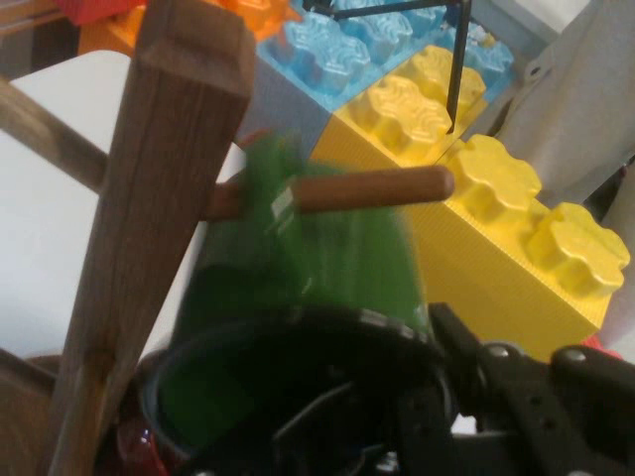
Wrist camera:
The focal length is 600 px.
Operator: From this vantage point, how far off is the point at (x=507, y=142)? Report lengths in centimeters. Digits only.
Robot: 92.0
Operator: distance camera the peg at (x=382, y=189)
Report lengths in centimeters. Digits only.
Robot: 14.5
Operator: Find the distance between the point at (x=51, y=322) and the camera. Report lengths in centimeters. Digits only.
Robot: 39.4
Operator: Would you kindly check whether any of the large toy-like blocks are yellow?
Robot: Yes, there is yellow among the large blocks.
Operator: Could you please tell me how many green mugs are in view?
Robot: Just one.
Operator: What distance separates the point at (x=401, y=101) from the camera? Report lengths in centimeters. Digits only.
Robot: 83.5
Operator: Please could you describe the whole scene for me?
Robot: A blurry green cup-shaped object is beside a wooden rack with a peg sticking out, just above a black gripper. Behind it are large studded blocks in yellow, blue and orange, along with a thin black wire-like piece. A white surface is visible on the left, and there is some greyish material on the right.
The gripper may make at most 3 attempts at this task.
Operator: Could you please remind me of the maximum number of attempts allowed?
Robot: The gripper may make at most 3 attempts.
